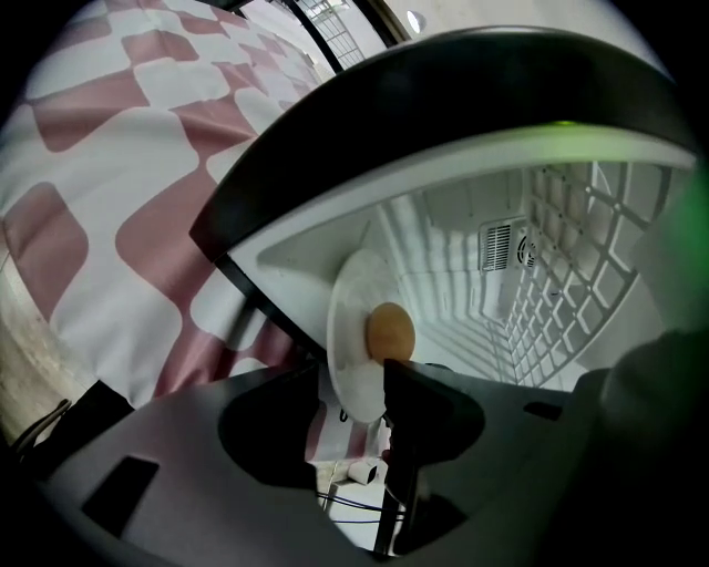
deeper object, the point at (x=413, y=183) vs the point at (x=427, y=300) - the point at (x=427, y=300)
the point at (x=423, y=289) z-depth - 0.32 m
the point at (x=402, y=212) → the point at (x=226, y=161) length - 0.22 m
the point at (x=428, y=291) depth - 0.32 m
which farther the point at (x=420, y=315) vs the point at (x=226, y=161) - the point at (x=420, y=315)
